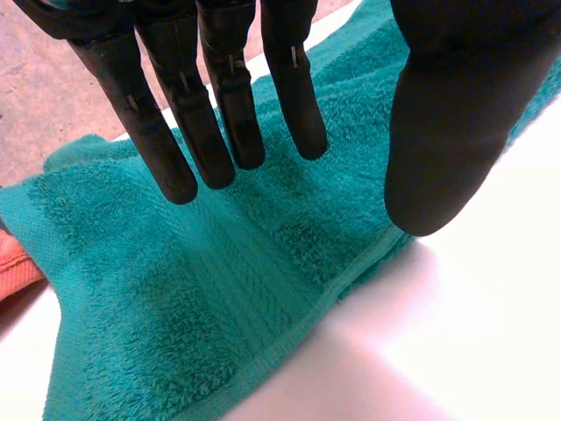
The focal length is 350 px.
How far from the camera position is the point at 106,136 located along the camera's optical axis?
1.855 ft

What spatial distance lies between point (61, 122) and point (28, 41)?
112 mm

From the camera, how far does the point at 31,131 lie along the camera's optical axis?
502 millimetres

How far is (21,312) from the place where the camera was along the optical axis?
0.19m

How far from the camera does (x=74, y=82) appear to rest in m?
0.52

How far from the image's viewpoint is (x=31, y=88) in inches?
19.36

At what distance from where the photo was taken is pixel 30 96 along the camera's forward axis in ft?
1.61

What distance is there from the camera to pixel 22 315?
18.5 centimetres

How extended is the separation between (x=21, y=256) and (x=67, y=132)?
40.7cm

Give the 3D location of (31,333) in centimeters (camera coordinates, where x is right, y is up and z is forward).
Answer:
(-12.6, -6.1, 17.2)

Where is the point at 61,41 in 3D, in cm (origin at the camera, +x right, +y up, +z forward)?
(-32.4, 25.3, 50.3)

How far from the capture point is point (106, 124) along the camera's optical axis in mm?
562

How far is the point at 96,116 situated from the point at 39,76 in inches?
3.48

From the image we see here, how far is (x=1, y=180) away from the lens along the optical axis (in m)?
0.49

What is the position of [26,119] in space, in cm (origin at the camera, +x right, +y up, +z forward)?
(-37.0, 13.6, 49.5)
